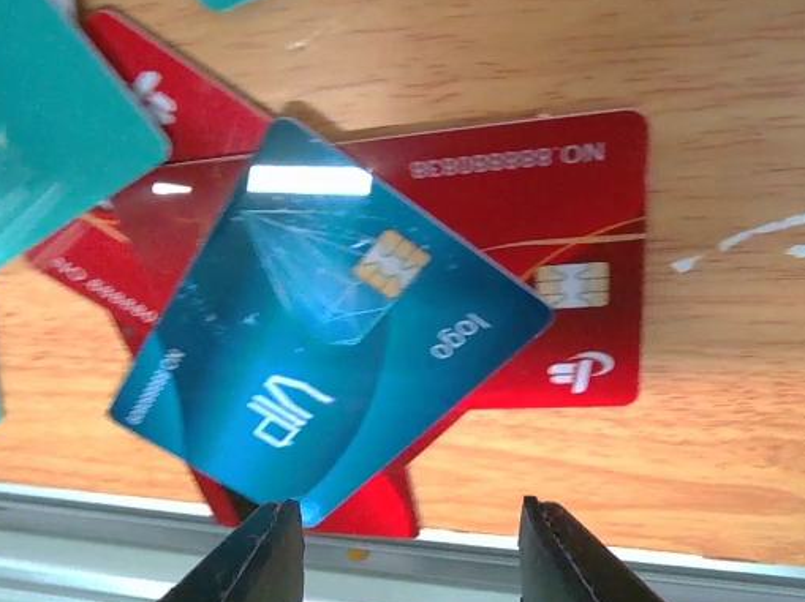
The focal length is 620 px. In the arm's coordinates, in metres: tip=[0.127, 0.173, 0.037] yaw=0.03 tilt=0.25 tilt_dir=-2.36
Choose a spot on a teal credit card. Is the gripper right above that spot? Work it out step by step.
Teal credit card: at (26, 130)
Going straight down, the gripper lands at: (438, 406)
Gap right in the image ≈ -0.066 m
Gap up in the image ≈ 0.050 m
Image right, in the arm's axes = (cos(yaw), sin(yaw)) = (cos(0.03), sin(0.03)) = (1.000, 0.030)
Image up, in the arm's axes = (-sin(yaw), cos(yaw)) = (-0.030, 1.000)
Move = gap right × image right + gap up × image up = -0.066 × (1.000, 0.030) + 0.050 × (-0.030, 1.000) = (-0.068, 0.048) m
Target = tip + move = (0.127, 0.173) + (-0.068, 0.048) = (0.059, 0.221) m
Length of the move = √((-0.068)² + 0.048²) = 0.083 m
Lined up (within 0.02 m)? 0.083 ≥ 0.02, so no
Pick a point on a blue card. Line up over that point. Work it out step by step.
Blue card: at (332, 319)
Going straight down, the gripper lands at: (438, 406)
Gap right in the image ≈ -0.018 m
Gap up in the image ≈ 0.019 m
Image right, in the arm's axes = (cos(yaw), sin(yaw)) = (cos(0.03), sin(0.03)) = (1.000, 0.030)
Image up, in the arm's axes = (-sin(yaw), cos(yaw)) = (-0.030, 1.000)
Move = gap right × image right + gap up × image up = -0.018 × (1.000, 0.030) + 0.019 × (-0.030, 1.000) = (-0.019, 0.018) m
Target = tip + move = (0.127, 0.173) + (-0.019, 0.018) = (0.108, 0.191) m
Length of the move = √((-0.019)² + 0.018²) = 0.026 m
Lined up before moving (within 0.02 m)? 0.026 ≥ 0.02, so no
